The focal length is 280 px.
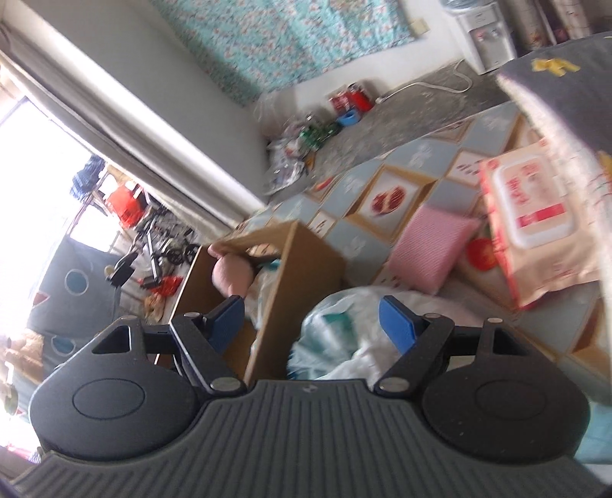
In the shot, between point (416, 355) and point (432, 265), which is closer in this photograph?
point (416, 355)

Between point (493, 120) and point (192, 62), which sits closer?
point (493, 120)

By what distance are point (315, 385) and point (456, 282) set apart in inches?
12.91

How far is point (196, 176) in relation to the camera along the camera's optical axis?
5.586 feet

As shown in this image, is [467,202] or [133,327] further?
[467,202]

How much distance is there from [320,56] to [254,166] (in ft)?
2.736

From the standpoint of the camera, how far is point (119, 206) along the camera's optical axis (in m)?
1.977

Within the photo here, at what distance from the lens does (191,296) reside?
1.798 ft

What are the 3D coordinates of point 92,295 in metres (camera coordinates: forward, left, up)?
(1.935, 1.889, -0.530)

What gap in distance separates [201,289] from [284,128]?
5.284 ft

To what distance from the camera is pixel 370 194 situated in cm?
52.5

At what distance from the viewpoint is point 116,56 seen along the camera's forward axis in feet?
3.857

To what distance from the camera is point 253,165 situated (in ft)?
6.015

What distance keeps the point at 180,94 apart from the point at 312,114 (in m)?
0.888

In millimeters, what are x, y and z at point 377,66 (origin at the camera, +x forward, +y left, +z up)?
(1509, -413, 1022)

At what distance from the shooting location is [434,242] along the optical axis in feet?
1.138

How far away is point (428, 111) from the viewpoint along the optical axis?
1.293m

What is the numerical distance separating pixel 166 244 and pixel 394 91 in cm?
194.2

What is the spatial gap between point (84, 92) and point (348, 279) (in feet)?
6.165

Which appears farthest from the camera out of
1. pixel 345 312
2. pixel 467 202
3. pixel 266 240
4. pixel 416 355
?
pixel 266 240

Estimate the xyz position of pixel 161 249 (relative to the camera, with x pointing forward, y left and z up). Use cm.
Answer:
(198.9, 113.1, -11.7)

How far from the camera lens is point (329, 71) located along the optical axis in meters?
1.608

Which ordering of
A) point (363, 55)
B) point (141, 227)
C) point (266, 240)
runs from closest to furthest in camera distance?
point (266, 240) < point (363, 55) < point (141, 227)
